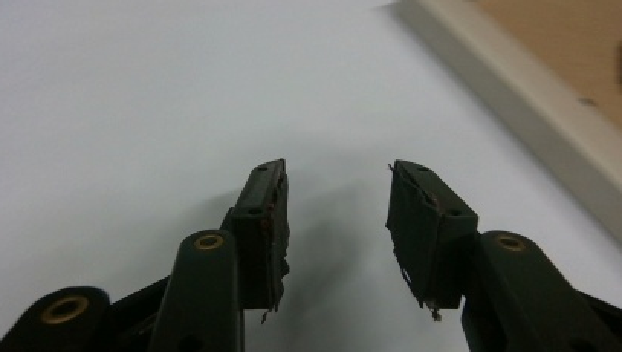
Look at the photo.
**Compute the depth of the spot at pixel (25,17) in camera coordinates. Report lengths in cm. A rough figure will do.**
Approximately 17 cm.

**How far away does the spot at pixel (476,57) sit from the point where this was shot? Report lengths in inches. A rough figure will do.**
Approximately 7 in.

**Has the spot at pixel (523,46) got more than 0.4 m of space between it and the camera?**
No.

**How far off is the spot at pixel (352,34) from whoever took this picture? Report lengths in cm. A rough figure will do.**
Approximately 18 cm.

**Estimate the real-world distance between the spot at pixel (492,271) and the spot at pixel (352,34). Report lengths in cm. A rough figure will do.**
Approximately 15 cm.

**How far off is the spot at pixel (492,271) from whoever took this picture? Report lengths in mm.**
Approximately 61 mm.

